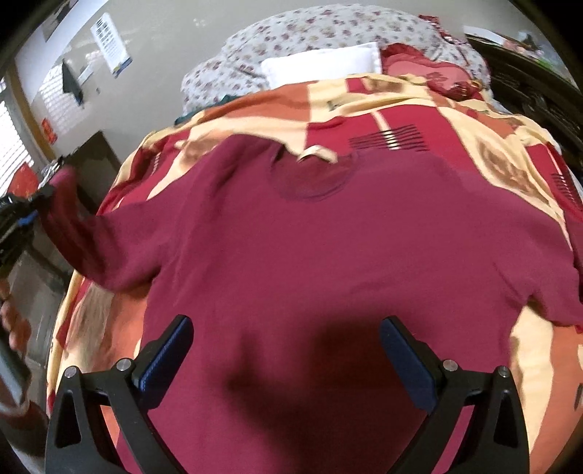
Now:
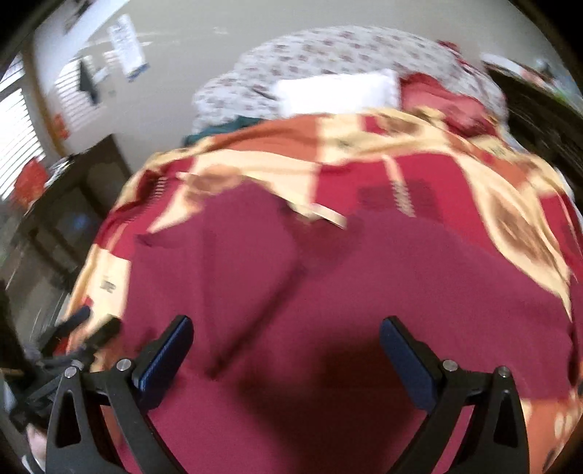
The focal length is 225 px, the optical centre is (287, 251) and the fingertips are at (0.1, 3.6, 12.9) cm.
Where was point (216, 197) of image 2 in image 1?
[214, 150]
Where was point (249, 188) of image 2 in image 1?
[246, 135]
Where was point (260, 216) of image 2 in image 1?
[257, 163]
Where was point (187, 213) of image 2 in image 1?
[186, 172]
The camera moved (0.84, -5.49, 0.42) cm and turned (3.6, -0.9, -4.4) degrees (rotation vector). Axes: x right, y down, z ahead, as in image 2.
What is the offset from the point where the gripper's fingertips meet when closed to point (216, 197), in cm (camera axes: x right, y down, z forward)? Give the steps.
Match in image 1: (214, 150)
Lens distortion: too large to triangulate
Depth by eye ≈ 25.0 cm
Right of the camera ≈ -8.4 cm
Down from the camera ≈ -6.4 cm
Offset = (right, down, depth) − fingertips = (-8.4, -6.4, 25.0) − (0.1, 3.6, 12.9) = (-8.5, -10.0, 12.1) cm
Between the fingers? no
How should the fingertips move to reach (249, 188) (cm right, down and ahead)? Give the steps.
Match in image 1: (246, 135)
Lens distortion: too large to triangulate
Depth by eye ≈ 24.8 cm
Right of the camera ≈ -4.4 cm
Down from the camera ≈ -7.2 cm
Offset = (right, down, depth) − fingertips = (-4.4, -7.2, 24.8) − (0.1, 3.6, 12.9) = (-4.5, -10.8, 11.9) cm
Between the fingers? no
